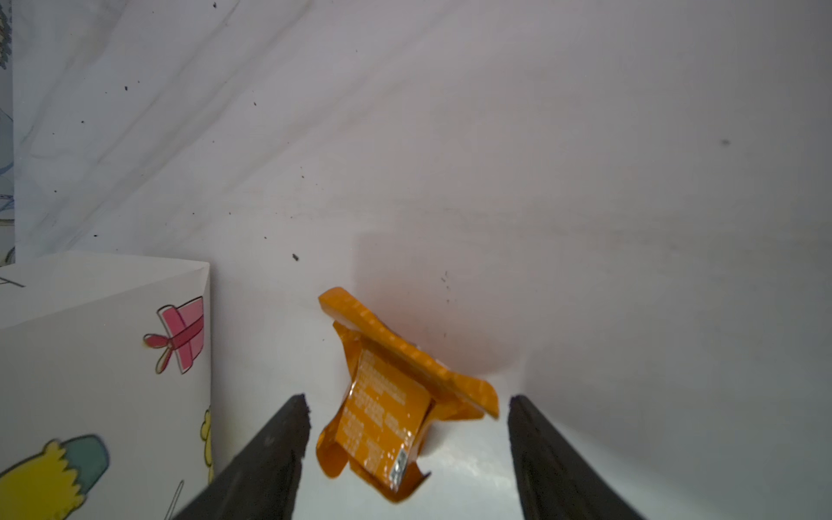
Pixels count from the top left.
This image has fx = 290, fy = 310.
> How far apart sideways are the gripper tips and the small orange sachet, and in what direction? Answer in millimeters.
1 mm left
